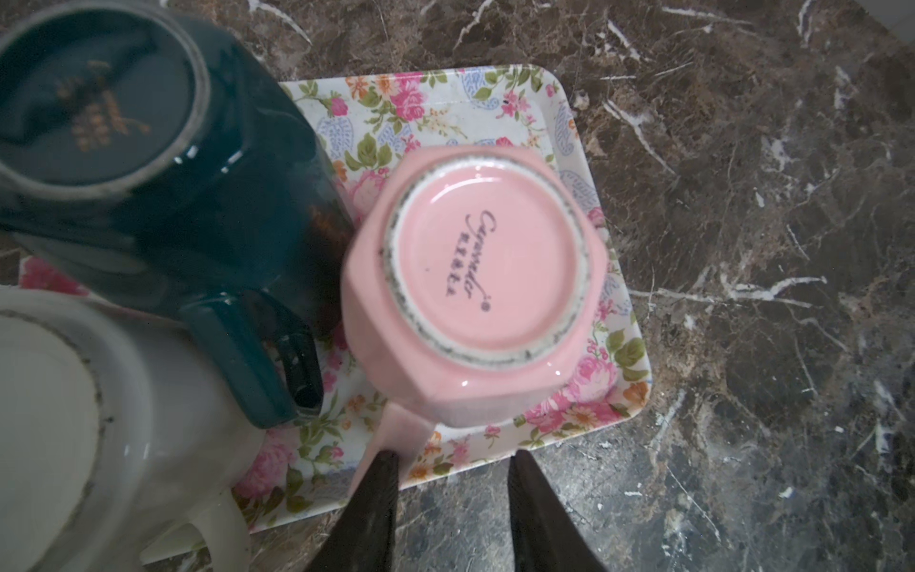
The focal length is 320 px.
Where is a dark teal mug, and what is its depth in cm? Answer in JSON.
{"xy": [169, 183], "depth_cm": 6.7}
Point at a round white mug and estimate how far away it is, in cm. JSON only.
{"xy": [128, 444], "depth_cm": 8.4}
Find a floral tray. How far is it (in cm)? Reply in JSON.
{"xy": [376, 117], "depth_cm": 20.5}
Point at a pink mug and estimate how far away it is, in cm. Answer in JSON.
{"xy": [474, 267], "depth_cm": 7.3}
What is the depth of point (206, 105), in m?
0.070
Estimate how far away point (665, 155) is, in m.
0.232
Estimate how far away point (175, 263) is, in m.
0.076
